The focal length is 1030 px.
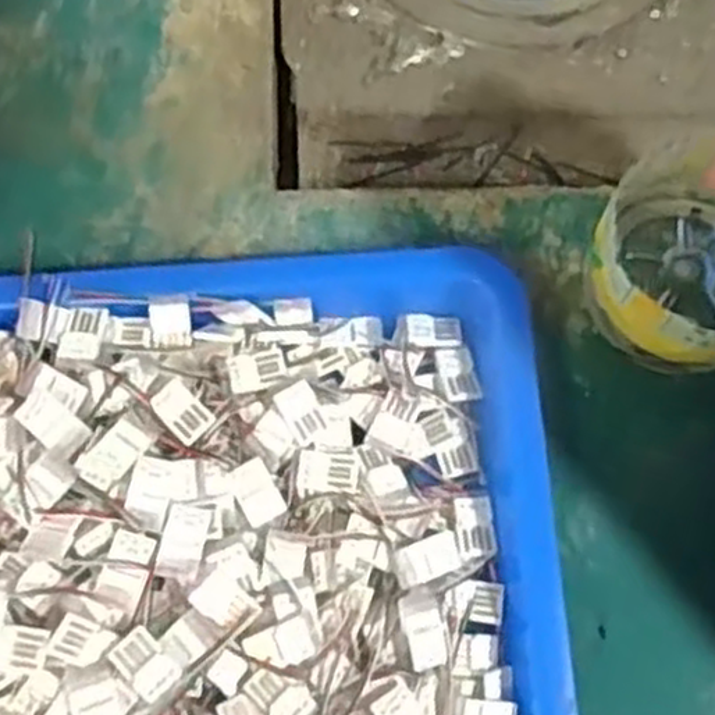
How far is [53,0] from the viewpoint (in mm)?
364

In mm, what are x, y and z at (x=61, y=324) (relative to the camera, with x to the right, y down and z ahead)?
(-87, -10, 306)

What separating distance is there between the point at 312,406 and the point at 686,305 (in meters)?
0.123

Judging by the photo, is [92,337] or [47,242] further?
[47,242]

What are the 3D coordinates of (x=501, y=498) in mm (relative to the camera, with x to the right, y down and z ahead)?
(44, 42, 310)

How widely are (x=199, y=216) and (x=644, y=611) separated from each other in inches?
7.51

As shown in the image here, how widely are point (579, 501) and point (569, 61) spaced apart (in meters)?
0.157

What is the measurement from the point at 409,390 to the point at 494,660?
84mm

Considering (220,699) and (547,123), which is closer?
(220,699)

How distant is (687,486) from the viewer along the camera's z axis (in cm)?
32.4

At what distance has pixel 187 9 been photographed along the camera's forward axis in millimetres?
363

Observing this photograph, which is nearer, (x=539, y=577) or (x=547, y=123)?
(x=539, y=577)

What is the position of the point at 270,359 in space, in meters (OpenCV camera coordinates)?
(-0.026, 0.000, 0.317)

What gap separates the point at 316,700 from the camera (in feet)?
0.934

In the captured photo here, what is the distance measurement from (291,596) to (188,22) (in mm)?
203

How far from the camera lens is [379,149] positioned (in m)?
0.367

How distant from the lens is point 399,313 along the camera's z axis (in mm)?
329

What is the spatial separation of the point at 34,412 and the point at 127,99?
12.2 cm

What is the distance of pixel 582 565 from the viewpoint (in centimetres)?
31.7

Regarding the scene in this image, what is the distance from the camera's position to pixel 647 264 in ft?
1.083

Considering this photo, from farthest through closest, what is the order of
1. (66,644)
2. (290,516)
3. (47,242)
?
(47,242) → (290,516) → (66,644)

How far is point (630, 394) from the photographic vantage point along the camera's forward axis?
0.332 meters

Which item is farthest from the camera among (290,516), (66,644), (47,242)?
(47,242)
